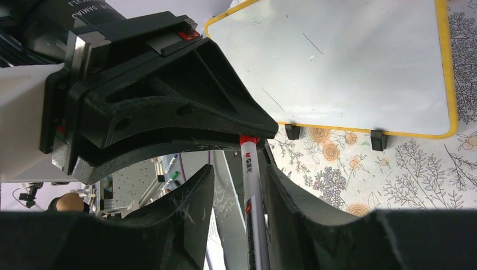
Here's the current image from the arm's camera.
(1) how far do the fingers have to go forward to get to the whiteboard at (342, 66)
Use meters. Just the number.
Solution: 0.16
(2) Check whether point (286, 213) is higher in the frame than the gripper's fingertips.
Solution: no
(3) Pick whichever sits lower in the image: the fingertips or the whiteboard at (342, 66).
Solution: the fingertips
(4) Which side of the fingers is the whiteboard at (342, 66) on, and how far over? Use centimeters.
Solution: 11 to the right
